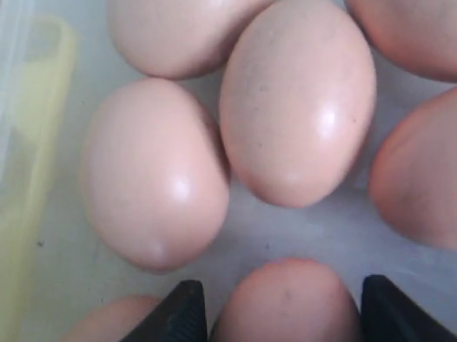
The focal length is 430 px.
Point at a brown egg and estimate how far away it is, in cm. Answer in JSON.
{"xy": [155, 184], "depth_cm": 11.0}
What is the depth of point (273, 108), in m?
0.10
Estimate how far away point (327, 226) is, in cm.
14.6
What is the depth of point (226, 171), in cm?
12.5
